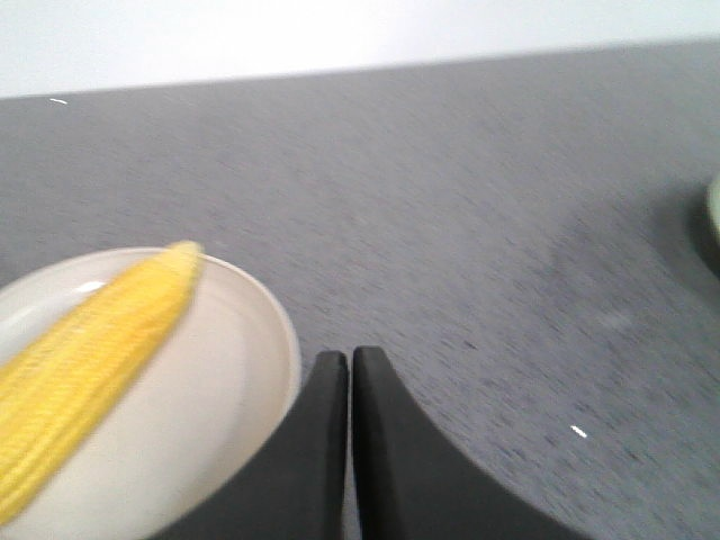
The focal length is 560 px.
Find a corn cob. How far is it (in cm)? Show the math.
Pixel: (69, 377)
Endpoints: (42, 336), (116, 399)
Apparent size = sqrt((116 - 42)^2 + (399 - 336)^2) = 97 px
Physical size: about 4.8 cm
Depth = focal length * physical size / apparent size = 560 * 4.8 / 97 = 27.7 cm
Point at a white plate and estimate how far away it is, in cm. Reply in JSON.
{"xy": [216, 390], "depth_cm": 29.6}
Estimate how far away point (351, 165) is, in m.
0.47
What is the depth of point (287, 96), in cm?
56.4
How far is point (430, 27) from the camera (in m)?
0.64
